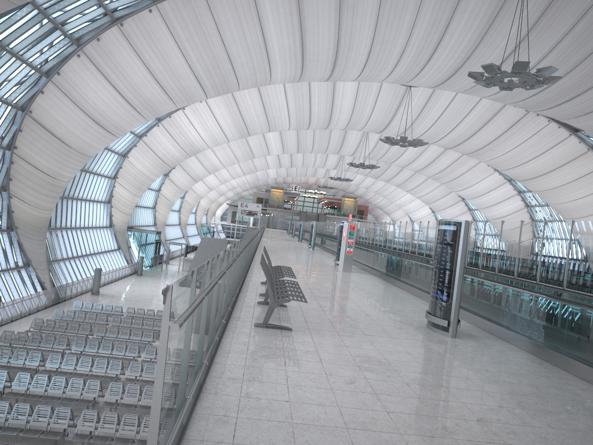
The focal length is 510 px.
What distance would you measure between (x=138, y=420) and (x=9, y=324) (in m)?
14.7

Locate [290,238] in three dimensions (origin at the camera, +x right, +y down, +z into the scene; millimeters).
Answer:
(-662, 1733, 55875)

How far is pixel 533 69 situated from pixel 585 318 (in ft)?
89.6

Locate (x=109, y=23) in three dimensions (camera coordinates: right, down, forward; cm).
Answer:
(-903, -959, 2476)

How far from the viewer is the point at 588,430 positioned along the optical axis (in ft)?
14.8

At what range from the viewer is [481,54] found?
29313 millimetres

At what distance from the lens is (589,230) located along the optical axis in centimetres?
921

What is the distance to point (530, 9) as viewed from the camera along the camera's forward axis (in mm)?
25979

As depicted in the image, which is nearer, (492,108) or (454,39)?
(454,39)

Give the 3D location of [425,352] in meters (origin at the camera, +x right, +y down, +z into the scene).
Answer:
(1.72, 1.73, 6.84)

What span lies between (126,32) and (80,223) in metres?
20.0

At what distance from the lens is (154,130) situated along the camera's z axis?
1754 inches

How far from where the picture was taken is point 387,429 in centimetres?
396

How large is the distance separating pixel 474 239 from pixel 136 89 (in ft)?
70.7

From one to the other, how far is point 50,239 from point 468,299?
31.1 m

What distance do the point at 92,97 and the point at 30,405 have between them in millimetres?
18791

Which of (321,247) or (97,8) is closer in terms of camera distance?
(97,8)

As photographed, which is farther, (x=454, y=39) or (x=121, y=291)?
(x=121, y=291)

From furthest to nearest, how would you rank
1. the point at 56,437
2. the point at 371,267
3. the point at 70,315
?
the point at 70,315 > the point at 371,267 > the point at 56,437

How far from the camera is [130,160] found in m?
45.8

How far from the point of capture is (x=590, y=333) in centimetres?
648

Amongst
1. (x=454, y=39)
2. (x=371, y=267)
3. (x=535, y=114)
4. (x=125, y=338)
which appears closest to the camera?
(x=371, y=267)

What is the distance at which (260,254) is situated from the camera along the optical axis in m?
23.2
